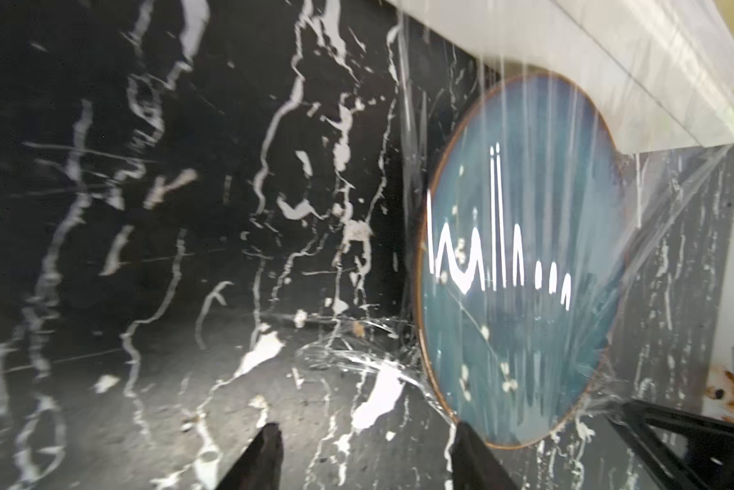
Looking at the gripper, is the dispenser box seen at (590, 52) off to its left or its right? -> Right
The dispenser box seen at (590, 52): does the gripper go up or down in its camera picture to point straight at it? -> Up
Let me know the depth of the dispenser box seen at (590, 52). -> 17.1 cm
